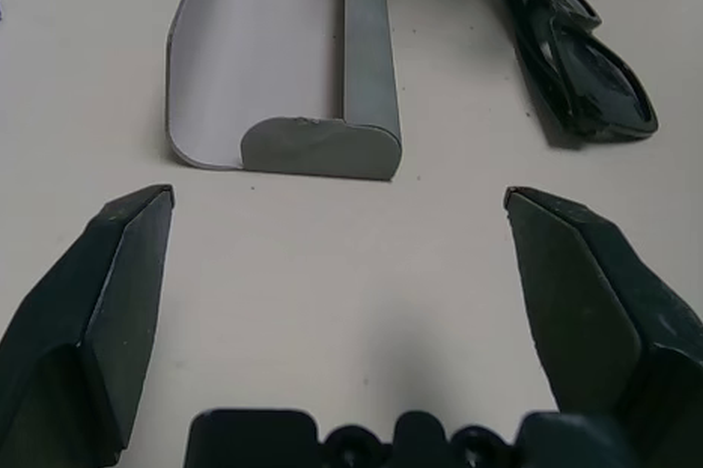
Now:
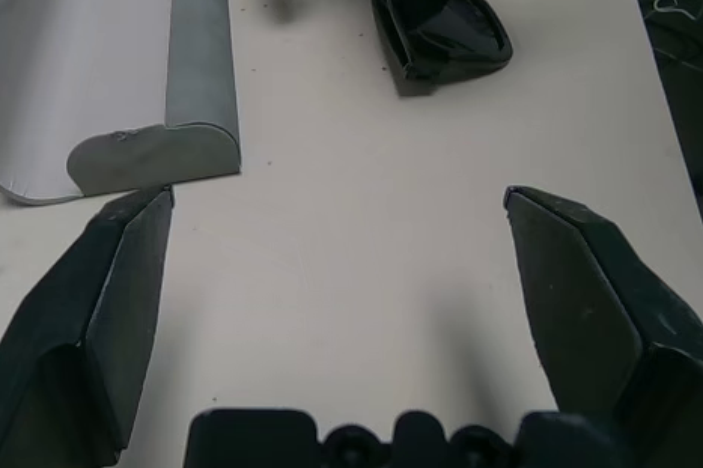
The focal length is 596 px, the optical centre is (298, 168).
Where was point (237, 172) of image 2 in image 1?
[388, 180]
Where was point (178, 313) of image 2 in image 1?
[336, 298]
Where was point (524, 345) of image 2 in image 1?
hidden
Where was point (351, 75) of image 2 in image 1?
[501, 114]
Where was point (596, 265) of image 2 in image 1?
on the gripper
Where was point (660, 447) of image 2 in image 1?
on the gripper
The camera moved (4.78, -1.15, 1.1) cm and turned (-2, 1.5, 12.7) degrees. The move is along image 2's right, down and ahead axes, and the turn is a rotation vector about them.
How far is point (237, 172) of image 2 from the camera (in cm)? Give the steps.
Match in image 1: (388, 180)
Lens distortion: small
With the camera's turn undone = (388, 180) rotated by (2, -1.5, -12.7) degrees = (370, 141)
Disparity in x = 370 - 237 = 133 px
Pixels from centre = 370 - 298 = 72 px
Depth = (focal length * move right - pixels from centre * move ahead) / disparity = (596 * 4.78 - 72 * 1.1) / 133 = (2848.88 - 79.2) / 133 = 2769.68 / 133 = 20.8 cm
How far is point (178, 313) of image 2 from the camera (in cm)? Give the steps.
Match in image 1: (336, 298)
Lens distortion: small
With the camera's turn undone = (336, 298) rotated by (2, -1.5, -12.7) degrees = (345, 267)
Disparity in x = 345 - 178 = 167 px
Pixels from centre = 345 - 298 = 47 px
Depth = (focal length * move right - pixels from centre * move ahead) / disparity = (596 * 4.78 - 47 * 1.1) / 167 = (2848.88 - 51.7) / 167 = 2797.18 / 167 = 16.7 cm
